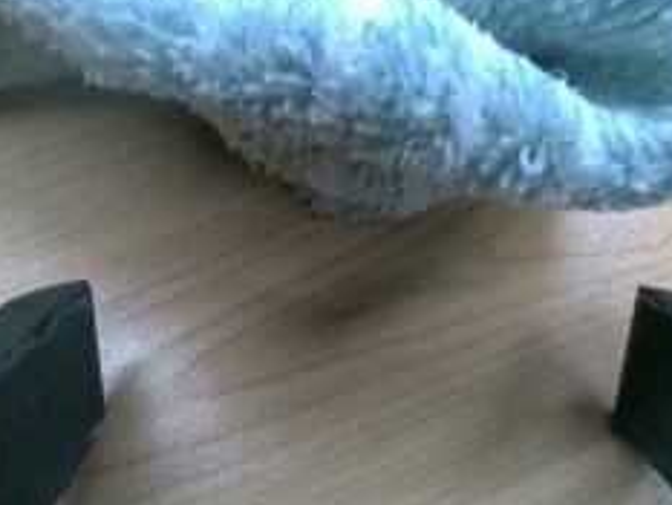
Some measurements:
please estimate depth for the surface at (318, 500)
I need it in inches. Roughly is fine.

3 in

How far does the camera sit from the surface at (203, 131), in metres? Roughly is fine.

0.12 m

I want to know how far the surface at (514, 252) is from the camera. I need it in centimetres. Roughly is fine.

11 cm

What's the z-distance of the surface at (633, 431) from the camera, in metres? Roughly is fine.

0.09 m

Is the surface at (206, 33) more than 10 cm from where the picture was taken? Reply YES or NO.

NO

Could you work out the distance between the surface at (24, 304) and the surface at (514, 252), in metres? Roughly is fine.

0.08 m

